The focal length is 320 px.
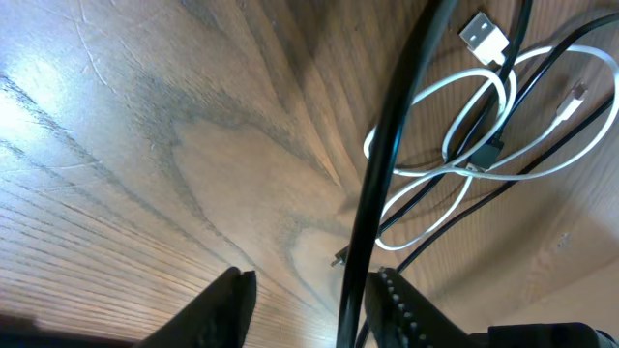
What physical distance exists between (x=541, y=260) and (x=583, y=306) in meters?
0.465

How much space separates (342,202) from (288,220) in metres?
0.036

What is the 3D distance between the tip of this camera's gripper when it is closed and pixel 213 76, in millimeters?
80

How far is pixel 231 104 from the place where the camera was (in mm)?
126

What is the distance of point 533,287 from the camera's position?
2.254 feet

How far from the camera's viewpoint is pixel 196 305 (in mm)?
69

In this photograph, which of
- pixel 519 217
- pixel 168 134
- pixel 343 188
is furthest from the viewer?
pixel 519 217

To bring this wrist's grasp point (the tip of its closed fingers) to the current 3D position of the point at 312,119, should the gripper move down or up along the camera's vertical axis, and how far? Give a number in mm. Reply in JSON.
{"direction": "up", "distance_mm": 59}

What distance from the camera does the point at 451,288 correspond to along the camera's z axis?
45.3 centimetres

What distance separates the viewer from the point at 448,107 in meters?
0.171

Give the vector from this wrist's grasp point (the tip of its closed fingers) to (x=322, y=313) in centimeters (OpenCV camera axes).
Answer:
(1.3, 11.7, 24.4)

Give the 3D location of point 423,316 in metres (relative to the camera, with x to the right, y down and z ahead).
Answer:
(0.023, 0.030, 0.065)

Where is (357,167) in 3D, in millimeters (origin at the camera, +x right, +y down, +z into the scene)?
(26, -4, 181)

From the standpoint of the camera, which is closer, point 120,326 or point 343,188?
point 343,188

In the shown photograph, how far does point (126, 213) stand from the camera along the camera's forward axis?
0.482 feet

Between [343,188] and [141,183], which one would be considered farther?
[343,188]

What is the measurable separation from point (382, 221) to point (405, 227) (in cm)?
3.2

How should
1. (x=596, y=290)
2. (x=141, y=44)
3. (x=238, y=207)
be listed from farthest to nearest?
1. (x=596, y=290)
2. (x=238, y=207)
3. (x=141, y=44)

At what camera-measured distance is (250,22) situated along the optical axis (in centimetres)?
10.6

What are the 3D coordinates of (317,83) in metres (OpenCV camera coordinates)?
(0.003, -0.038, 0.132)

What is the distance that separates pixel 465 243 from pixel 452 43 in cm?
25.6

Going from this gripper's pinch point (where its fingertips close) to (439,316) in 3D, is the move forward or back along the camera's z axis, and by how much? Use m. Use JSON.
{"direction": "back", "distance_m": 0.030}

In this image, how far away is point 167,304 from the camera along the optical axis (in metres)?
0.219

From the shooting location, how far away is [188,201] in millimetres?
155

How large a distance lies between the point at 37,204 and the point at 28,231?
0.019 metres

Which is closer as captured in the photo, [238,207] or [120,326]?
[238,207]

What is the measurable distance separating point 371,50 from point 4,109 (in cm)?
13.0
